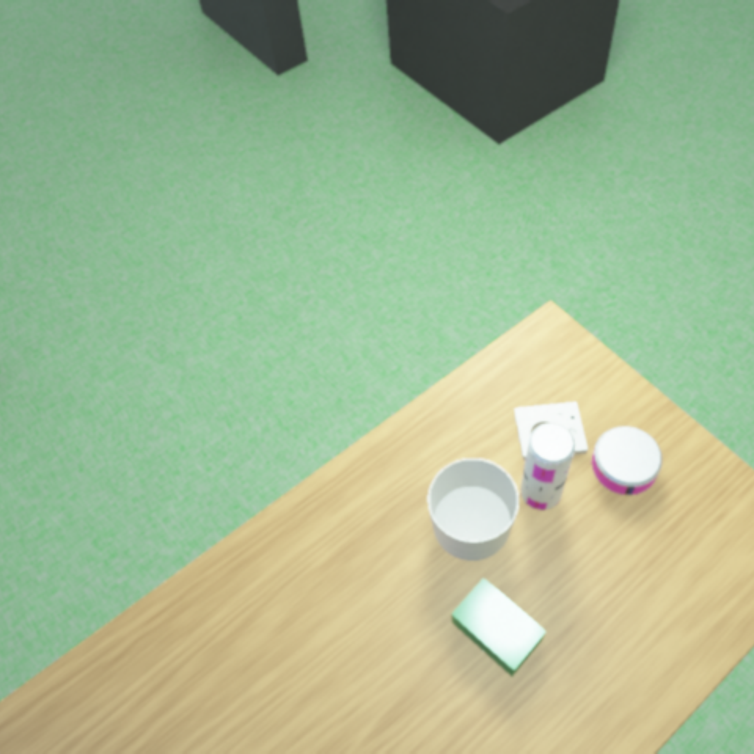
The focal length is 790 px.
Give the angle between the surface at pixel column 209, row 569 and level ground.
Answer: 0 degrees
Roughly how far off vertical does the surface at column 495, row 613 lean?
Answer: 90 degrees
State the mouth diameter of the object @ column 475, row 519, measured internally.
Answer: 103 millimetres
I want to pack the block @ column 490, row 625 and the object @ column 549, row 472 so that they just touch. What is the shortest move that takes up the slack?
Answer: 119 millimetres
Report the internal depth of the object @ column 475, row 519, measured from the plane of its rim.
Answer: 68 millimetres
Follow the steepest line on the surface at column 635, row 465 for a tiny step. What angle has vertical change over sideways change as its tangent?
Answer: 0 degrees
